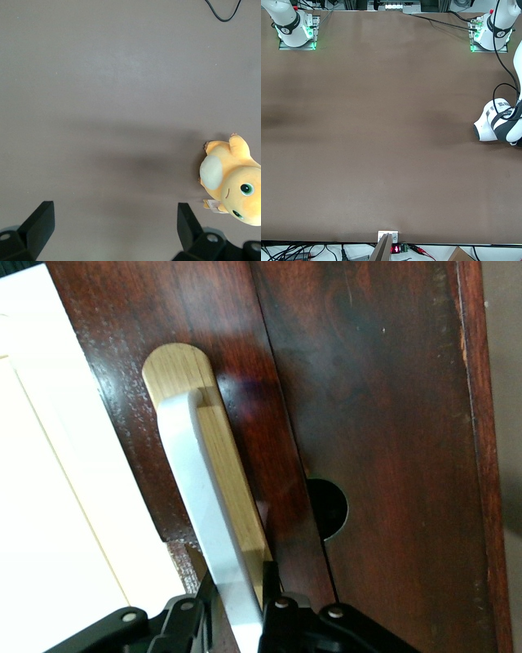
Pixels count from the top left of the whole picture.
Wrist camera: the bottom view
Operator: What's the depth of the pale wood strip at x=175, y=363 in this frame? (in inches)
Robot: 5 inches
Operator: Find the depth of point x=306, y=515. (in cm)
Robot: 19 centimeters
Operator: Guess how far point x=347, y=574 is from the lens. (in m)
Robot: 0.20 meters
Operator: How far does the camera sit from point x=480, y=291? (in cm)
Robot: 16 centimeters
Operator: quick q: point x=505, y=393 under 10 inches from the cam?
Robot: yes
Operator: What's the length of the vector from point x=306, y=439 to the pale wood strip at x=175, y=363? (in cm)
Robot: 8 centimeters
